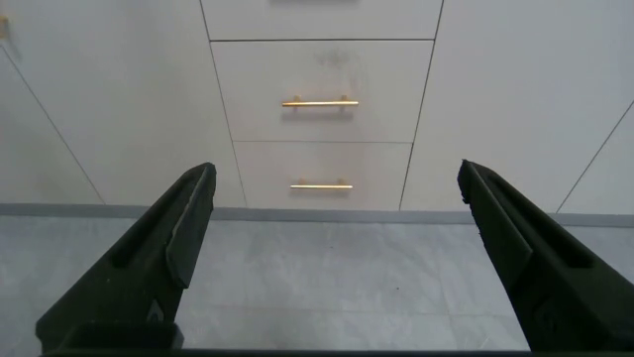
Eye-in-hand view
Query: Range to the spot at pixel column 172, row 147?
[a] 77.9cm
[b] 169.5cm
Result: [a] 77.9cm
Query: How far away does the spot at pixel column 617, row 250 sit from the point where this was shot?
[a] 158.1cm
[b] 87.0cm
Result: [b] 87.0cm
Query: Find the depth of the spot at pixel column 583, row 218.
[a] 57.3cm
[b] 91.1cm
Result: [b] 91.1cm
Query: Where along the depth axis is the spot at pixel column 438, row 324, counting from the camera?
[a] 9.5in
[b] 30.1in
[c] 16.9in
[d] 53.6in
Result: [b] 30.1in
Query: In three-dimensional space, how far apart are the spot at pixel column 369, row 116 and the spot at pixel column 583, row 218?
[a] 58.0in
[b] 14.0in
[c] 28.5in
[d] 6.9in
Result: [c] 28.5in
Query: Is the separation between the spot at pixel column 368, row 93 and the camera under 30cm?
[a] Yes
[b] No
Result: [b] No
